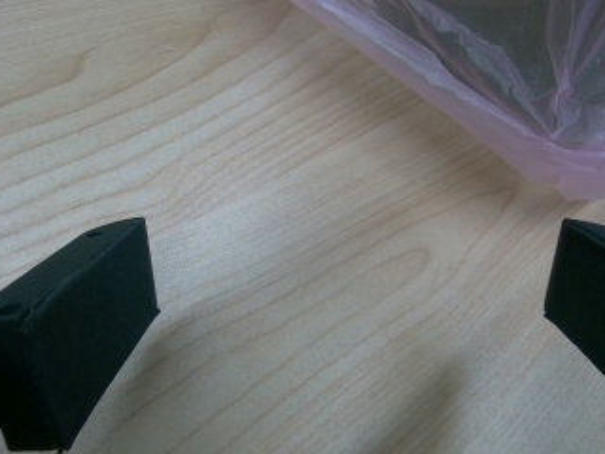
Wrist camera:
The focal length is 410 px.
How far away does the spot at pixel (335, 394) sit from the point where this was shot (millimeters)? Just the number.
105
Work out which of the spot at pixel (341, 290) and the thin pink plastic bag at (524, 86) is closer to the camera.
spot at pixel (341, 290)
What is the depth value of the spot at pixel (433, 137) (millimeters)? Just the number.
159
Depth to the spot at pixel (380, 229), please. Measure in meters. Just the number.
0.133
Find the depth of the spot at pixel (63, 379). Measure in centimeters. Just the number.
6.2
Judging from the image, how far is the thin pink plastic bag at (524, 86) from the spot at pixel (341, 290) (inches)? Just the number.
4.2
